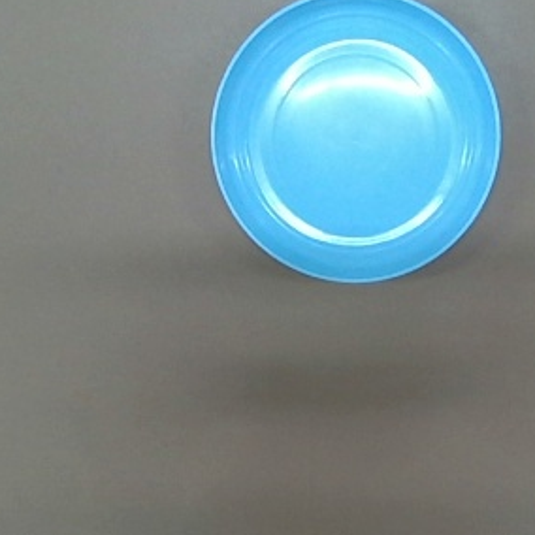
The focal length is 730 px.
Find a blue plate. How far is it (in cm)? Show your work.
Location: (356, 125)
Opposite edges: (213, 135), (500, 135)
Apparent size = 500 - 213 = 287 px
Physical size ~ 19.6 cm
Distance from the camera = focal length * physical size / apparent size = 730 * 19.6 / 287 = 49.9 cm
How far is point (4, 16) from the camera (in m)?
0.51
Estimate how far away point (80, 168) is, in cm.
53.2
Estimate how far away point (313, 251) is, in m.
0.52
